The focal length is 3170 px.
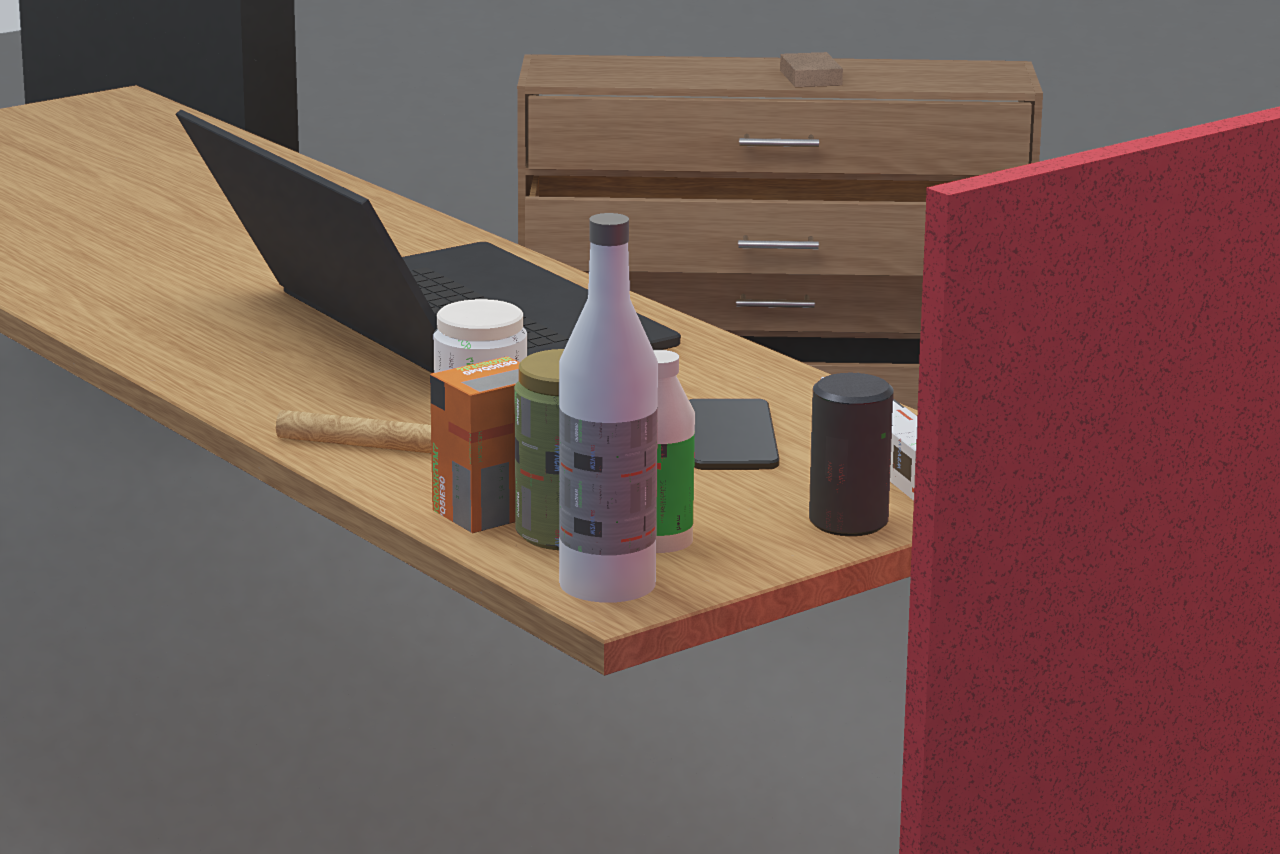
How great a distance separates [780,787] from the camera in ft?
12.291

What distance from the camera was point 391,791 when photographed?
3.729 m

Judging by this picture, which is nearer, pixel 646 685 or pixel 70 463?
pixel 646 685

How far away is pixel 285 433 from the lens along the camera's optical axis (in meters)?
2.789

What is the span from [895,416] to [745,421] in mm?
157

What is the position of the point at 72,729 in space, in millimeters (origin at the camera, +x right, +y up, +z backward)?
(-693, -369, -3875)

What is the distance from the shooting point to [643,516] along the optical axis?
2464 mm

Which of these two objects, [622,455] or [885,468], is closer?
[622,455]

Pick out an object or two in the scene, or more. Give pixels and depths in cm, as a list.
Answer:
- bottle (608, 434): 242.6 cm
- can (850, 454): 257.5 cm

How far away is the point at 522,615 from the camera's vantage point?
2.492 metres

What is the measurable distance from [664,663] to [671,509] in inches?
60.07

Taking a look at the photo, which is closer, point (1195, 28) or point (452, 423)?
point (452, 423)

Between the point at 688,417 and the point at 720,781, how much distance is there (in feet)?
4.238

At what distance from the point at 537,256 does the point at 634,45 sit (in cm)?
385.7

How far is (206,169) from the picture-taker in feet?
11.778

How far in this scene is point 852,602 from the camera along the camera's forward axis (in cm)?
424.9

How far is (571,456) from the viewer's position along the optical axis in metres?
2.446

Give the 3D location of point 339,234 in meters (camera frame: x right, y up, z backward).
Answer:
(-0.275, 0.176, -2.899)
